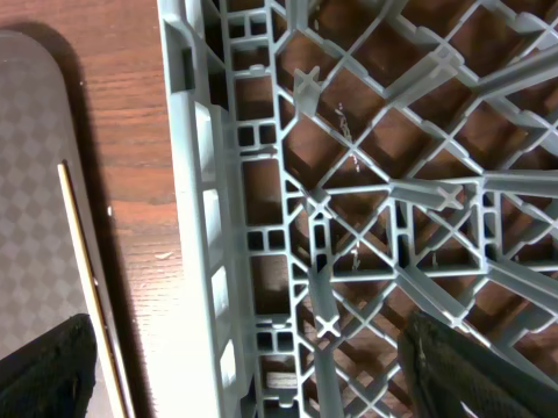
Tell me the distance between the camera and the spot at pixel [426, 322]. Report lengths in mm. Answer in JSON.
=> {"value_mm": 81}
At what distance from the camera does the spot at pixel [163, 309] appear? Report lengths in mm. Answer in JSON.
=> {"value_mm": 267}
the depth at the spot at pixel [464, 122]? Report lengths in mm. Answer in JSON.
=> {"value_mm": 247}
Relative to the camera, is the spot at pixel [216, 218] nearer than the spot at pixel [274, 267]? Answer in JSON.
=> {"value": true}
Let me know the depth of the spot at pixel [479, 122]. Report lengths in mm. Answer in JSON.
=> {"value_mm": 254}
How long would a straight line from the spot at pixel [163, 309] to the spot at pixel [479, 122] be? Report lengths in mm. Answer in JSON.
=> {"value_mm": 248}
